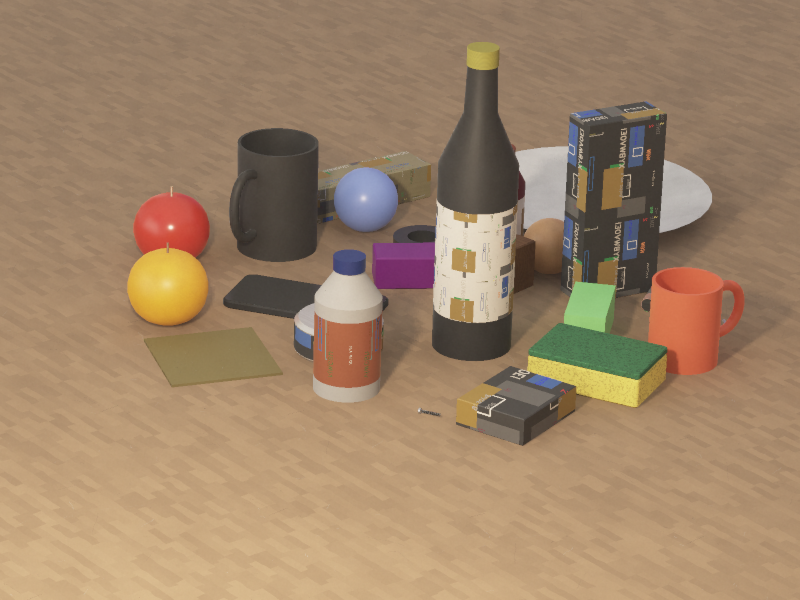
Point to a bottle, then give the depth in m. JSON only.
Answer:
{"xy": [347, 332], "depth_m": 2.873}

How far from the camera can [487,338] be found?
2.986m

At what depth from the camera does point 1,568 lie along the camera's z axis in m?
2.594

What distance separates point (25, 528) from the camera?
2659mm

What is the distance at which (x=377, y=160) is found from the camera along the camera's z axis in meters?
3.361

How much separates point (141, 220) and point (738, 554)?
0.795 meters

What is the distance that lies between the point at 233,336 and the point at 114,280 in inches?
7.19

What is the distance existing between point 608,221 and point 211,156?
1.826 ft

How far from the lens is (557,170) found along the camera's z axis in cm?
342.8

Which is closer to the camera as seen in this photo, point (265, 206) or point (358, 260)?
point (358, 260)

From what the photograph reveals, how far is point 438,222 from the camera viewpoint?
296.3 cm

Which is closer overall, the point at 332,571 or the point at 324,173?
the point at 332,571

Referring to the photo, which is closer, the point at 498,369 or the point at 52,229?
the point at 498,369

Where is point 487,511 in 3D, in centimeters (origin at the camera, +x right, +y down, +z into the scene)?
(7.5, 18.2, 271.1)

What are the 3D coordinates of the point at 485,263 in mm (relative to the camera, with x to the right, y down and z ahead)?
(80, -34, 2953)

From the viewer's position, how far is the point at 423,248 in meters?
3.154

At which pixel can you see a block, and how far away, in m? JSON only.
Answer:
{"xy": [403, 265], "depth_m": 3.133}

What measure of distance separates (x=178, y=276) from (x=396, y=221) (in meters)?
0.368

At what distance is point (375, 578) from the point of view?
2.597 meters
